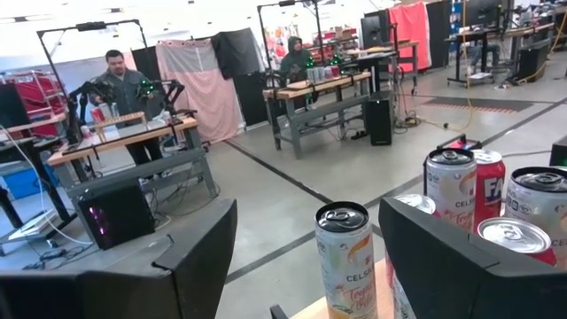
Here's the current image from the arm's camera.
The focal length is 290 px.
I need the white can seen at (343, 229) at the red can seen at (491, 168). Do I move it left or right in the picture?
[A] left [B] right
B
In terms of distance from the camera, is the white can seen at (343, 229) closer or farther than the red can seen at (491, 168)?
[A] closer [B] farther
A
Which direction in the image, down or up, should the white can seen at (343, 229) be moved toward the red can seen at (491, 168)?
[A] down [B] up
B
